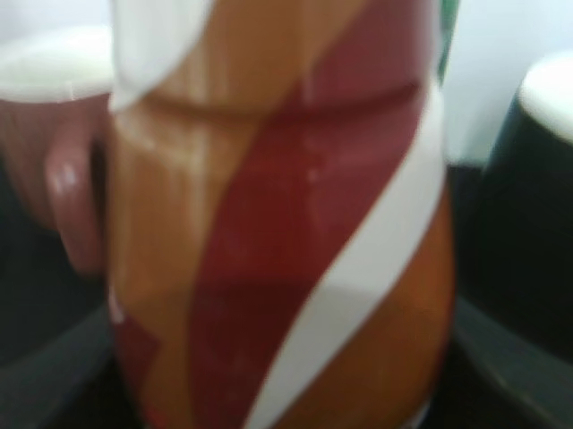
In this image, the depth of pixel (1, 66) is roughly 23.0 cm.
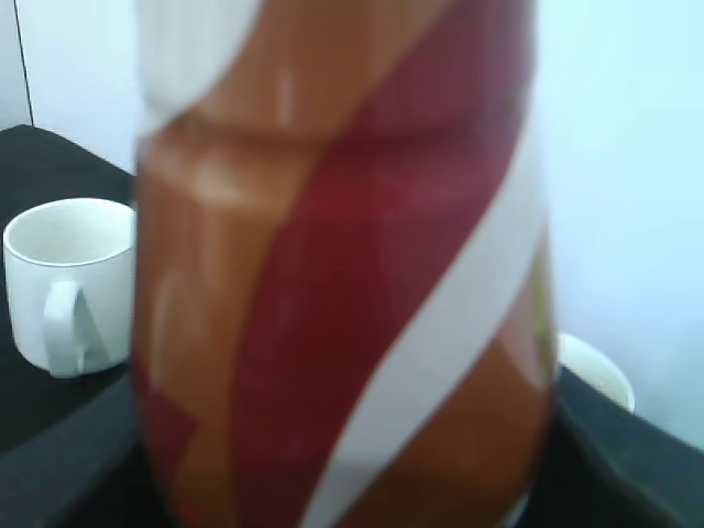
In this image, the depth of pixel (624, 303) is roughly 37.9 cm.
